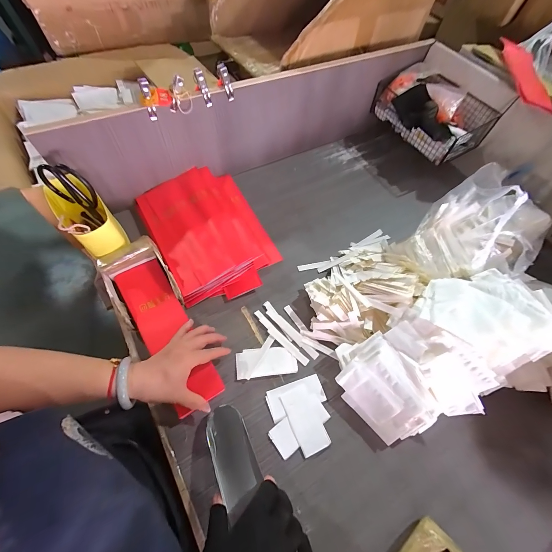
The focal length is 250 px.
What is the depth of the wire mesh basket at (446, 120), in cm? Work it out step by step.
Edges: (380, 80), (478, 145)
True size ≈ 31.1 cm
Size in the image = √((478 - 380)² + (145 - 80)²) = 118 px
Depth = focal length · true size / size in the image = 250 · 31.1 / 118 = 65.9 cm
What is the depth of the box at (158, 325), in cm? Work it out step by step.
Edges: (133, 241), (210, 400)
True size ≈ 30.6 cm
Size in the image = √((210 - 133)² + (400 - 241)²) = 177 px
Depth = focal length · true size / size in the image = 250 · 30.6 / 177 = 43.2 cm
